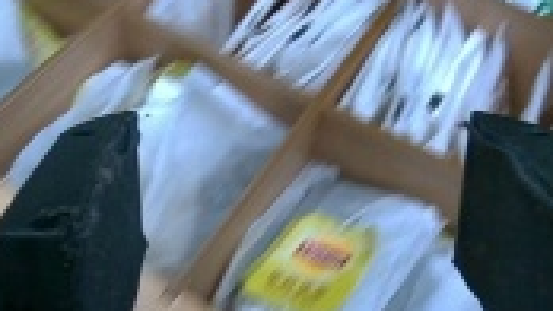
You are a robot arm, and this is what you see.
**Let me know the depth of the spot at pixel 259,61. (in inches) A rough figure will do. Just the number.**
8

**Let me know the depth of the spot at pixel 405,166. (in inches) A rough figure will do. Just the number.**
7

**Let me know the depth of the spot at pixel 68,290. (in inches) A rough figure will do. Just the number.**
3

